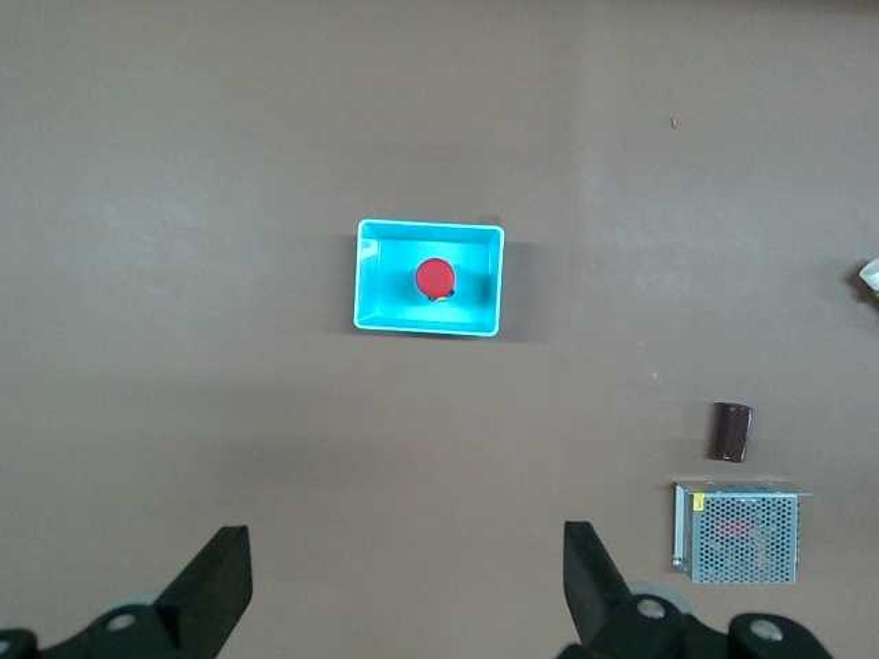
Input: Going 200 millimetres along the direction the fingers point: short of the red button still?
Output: Yes
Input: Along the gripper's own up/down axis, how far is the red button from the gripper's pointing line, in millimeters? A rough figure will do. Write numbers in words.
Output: Eighty-nine millimetres up
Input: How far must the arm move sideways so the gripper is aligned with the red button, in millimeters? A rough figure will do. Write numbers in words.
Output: One millimetre to the right
